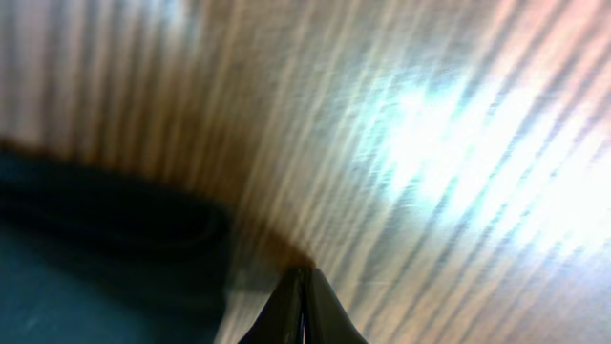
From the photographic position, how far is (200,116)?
71 millimetres

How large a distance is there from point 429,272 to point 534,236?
0.124 feet

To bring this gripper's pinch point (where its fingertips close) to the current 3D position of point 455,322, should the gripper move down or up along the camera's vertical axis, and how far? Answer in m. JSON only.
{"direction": "down", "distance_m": 0.023}

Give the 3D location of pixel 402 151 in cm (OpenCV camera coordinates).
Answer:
(2.7, -0.5, 8.3)

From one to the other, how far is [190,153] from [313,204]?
35mm

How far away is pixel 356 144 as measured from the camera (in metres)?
0.080

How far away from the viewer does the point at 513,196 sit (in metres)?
0.095

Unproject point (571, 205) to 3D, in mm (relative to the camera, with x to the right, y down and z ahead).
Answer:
(88, 12, 100)

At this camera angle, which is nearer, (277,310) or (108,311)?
(277,310)

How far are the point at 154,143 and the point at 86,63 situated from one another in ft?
0.068

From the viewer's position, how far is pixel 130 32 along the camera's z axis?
0.205ft

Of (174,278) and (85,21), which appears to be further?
(174,278)

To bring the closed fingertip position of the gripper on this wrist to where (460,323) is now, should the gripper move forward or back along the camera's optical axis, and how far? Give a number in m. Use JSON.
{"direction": "forward", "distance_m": 0.023}

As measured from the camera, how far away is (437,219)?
9.4cm

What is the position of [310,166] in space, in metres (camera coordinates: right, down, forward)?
(0.002, -0.001, 0.081)

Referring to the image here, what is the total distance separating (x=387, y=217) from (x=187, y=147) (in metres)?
0.059

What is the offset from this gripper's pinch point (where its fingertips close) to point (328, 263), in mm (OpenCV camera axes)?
(8, -6, 1)

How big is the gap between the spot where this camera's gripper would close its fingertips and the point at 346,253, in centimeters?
1.6

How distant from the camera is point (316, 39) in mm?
68

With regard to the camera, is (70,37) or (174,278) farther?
(174,278)

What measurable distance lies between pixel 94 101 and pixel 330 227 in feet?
0.218

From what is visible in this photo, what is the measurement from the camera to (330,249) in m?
0.093

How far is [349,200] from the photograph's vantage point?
0.087 meters

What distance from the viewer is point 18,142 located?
68mm

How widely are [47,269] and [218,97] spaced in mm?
67
